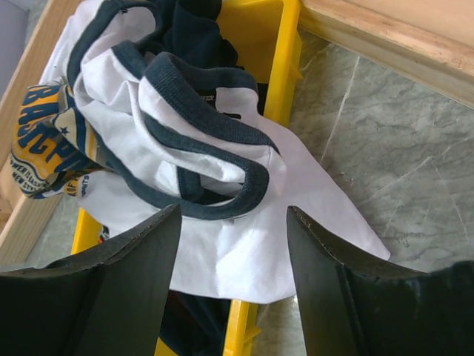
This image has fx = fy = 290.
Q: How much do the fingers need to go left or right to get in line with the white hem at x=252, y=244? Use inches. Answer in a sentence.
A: With respect to the gripper tips, the lateral displacement of the white hem at x=252, y=244 is 0.5 inches right.
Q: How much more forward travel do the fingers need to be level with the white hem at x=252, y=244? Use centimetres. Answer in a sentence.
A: In the gripper's forward direction, the gap from the tips to the white hem at x=252, y=244 measures 1.7 centimetres.
